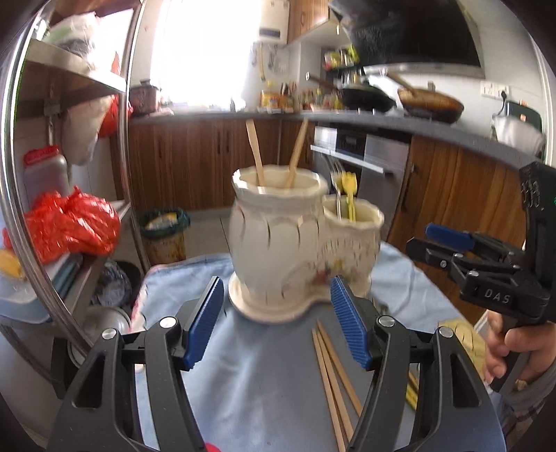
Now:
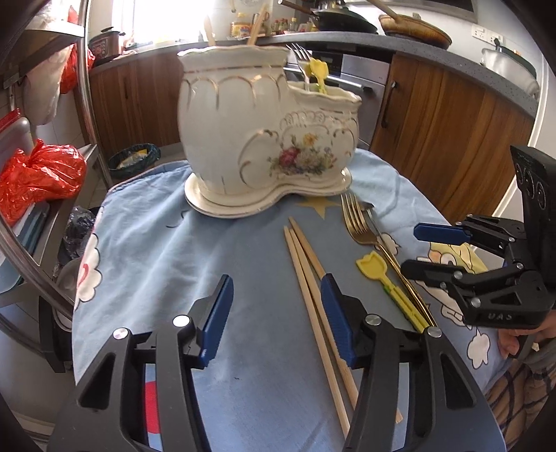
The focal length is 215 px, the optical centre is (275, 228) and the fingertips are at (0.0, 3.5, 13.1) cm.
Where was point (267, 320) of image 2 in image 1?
[295, 404]
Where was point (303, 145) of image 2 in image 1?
[333, 267]
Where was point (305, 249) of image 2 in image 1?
[328, 349]
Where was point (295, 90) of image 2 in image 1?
[329, 219]
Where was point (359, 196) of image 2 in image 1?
[377, 297]
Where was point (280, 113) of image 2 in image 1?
[318, 247]
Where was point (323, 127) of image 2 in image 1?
[351, 250]
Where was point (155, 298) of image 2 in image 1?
[207, 383]
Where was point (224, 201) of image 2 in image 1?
[264, 308]
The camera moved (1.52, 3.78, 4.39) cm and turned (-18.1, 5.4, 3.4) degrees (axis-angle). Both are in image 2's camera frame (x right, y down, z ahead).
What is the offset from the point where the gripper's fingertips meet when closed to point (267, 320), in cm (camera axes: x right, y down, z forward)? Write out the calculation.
Match in image 1: (295, 404)
Lens distortion: too large to triangulate
Depth by eye ~ 13.4 cm
Right of the camera ~ -0.5 cm
Down from the camera ~ 6.2 cm
Offset = (right, down, depth) - fingertips = (-0.5, 6.2, 13.4) - (0.0, 3.5, 13.1) = (-0.5, 2.7, 0.3) cm
Is that point where the fingertips would close? no
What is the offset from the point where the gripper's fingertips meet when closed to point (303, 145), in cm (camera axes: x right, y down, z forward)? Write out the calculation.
Match in image 1: (333, 267)
Lens distortion: too large to triangulate
Depth by eye ~ 16.9 cm
Right of the camera ~ 2.4 cm
Down from the camera ~ -6.9 cm
Offset = (right, down, depth) - fingertips = (2.4, -6.9, 16.9) - (0.0, 3.5, 13.1) = (2.4, -10.4, 3.8) cm
Is that point where the fingertips would close? no
